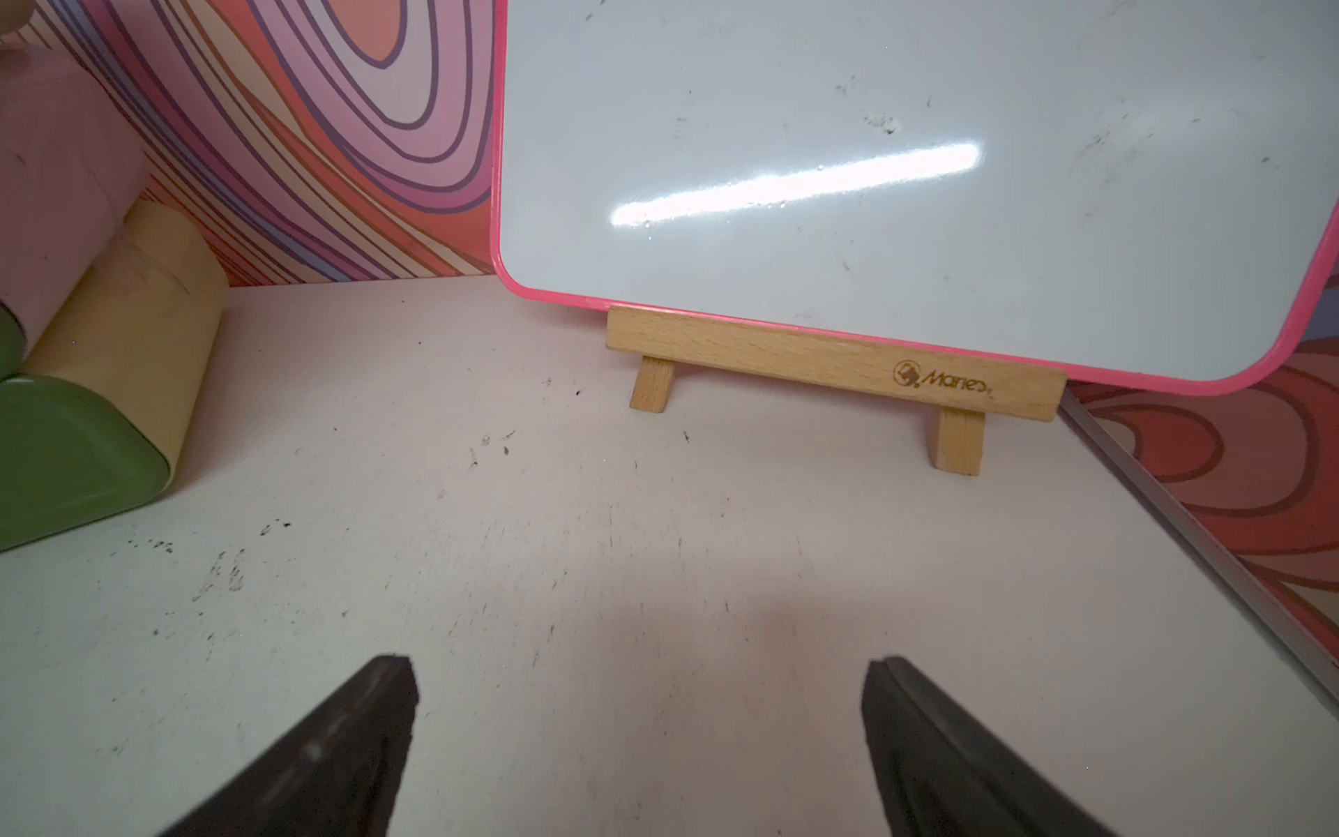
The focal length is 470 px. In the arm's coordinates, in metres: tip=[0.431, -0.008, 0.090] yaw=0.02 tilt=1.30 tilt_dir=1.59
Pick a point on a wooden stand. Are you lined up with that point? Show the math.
Wooden stand: pixel (834, 360)
Where the gripper would land if lowered vertically: (650, 790)
Gap right in the image ≈ 0.083 m
Gap up in the image ≈ 0.135 m
Image right, in the arm's axes = (cos(yaw), sin(yaw)) = (cos(0.02), sin(0.02)) = (1.000, 0.020)
Image up, in the arm's axes = (-sin(yaw), cos(yaw)) = (-0.020, 1.000)
Move = gap right × image right + gap up × image up = 0.083 × (1.000, 0.020) + 0.135 × (-0.020, 1.000) = (0.080, 0.137) m
Target = tip + move = (0.431, -0.008) + (0.080, 0.137) = (0.511, 0.129) m
Length of the move = √(0.080² + 0.137²) = 0.159 m
Lined up (within 0.02 m)? 0.159 ≥ 0.02, so no
